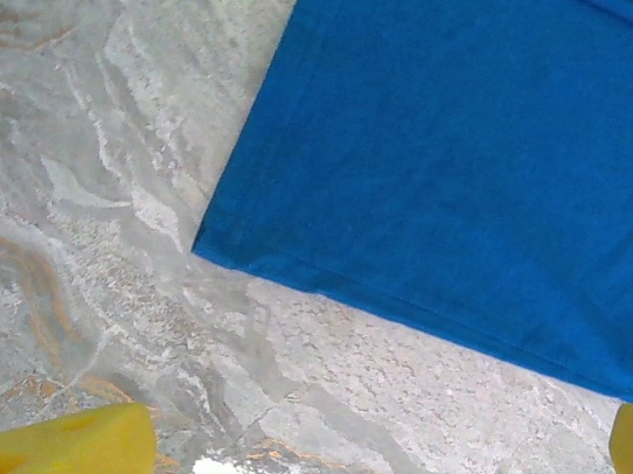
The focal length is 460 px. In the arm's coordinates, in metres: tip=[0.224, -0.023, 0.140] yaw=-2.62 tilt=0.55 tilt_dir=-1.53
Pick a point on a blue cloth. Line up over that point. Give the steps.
Blue cloth: at (494, 162)
Where the gripper would land: (307, 340)
Error right in the picture: about 0.096 m
Error up in the picture: about 0.089 m
Picture right, in the arm's axes = (cos(yaw), sin(yaw)) = (cos(-2.62), sin(-2.62)) = (-0.867, -0.498)
Picture up, in the arm's axes = (-sin(yaw), cos(yaw)) = (0.498, -0.867)
Move = error right * picture right + error up * picture up = 0.096 * (-0.867, -0.498) + 0.089 * (0.498, -0.867) = (-0.039, -0.125) m
Target = tip + move = (0.224, -0.023) + (-0.039, -0.125) = (0.185, -0.148) m
Distance to move = sqrt((-0.039)^2 + (-0.125)^2) = 0.131 m
Lined up before the move (within 0.02 m)? 0.131 >= 0.02, so no
